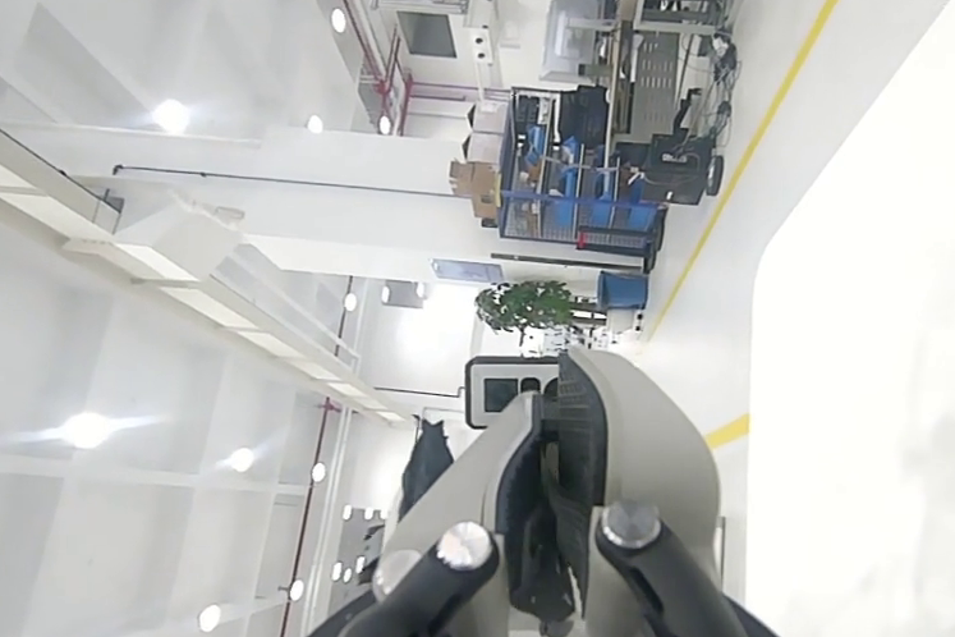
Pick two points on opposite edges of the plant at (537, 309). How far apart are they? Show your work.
Physical size ~ 107.2 cm
Opposite edges: (479, 314), (576, 307)
Size in pixels = sqrt((576 - 479)**2 + (314 - 307)**2) = 97 px
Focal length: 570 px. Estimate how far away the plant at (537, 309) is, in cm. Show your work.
Depth = focal length * physical size / size in pixels = 570 * 107.2 / 97 = 629.9 cm
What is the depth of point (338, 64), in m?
6.632
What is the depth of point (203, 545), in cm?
591.4
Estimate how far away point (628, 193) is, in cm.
480.5
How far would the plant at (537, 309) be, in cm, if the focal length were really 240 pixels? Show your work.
Depth = focal length * physical size / size in pixels = 240 * 107.2 / 97 = 265.2 cm
